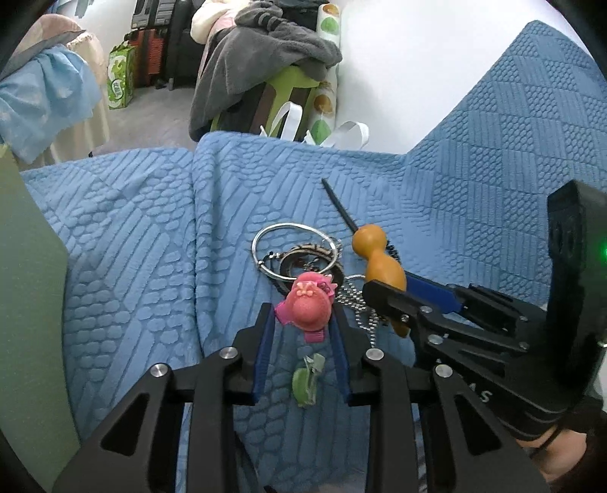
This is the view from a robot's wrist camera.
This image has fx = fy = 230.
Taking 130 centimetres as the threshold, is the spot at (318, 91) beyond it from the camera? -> no
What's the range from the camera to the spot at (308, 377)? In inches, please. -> 5.2 inches
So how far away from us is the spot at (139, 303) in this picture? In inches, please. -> 5.0 inches
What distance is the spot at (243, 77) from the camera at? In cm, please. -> 46.2 centimetres
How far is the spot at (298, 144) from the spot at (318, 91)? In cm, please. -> 53.9 centimetres
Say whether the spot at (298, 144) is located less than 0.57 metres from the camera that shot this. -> yes
